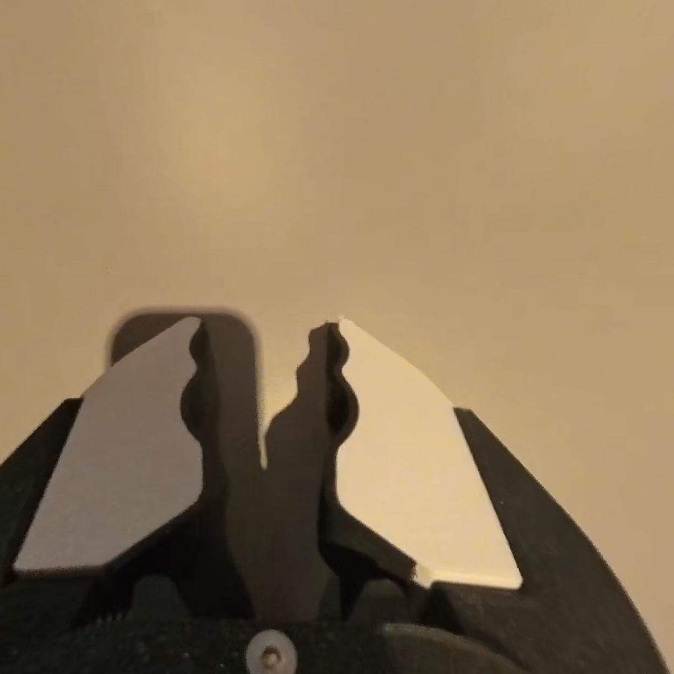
[INFO] estimated depth of point <359, 198>: 16.2 cm.
[INFO] greater camera distance (point <256, 573>, point <476, 287>): Point <476, 287>.
[INFO] point <65, 143>–point <256, 573> distance: 16.2 cm.
[INFO] point <125, 113> depth (from camera): 15.4 cm.
[INFO] less depth (point <283, 17> vs point <65, 143>): Point <65, 143>.
